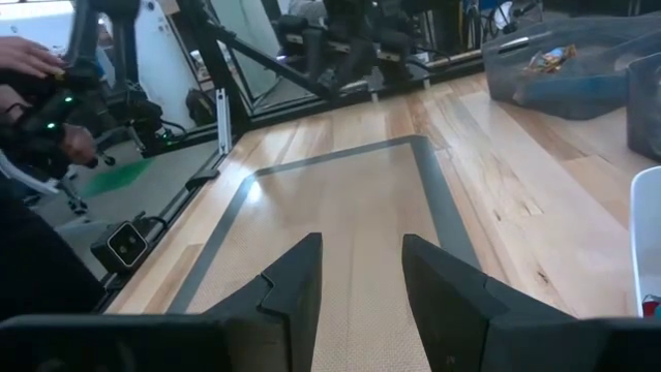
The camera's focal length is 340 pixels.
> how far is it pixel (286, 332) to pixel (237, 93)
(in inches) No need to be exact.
~30 in.
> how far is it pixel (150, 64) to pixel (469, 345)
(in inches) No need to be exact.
~175 in.
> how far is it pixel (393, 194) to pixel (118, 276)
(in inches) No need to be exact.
~13 in.
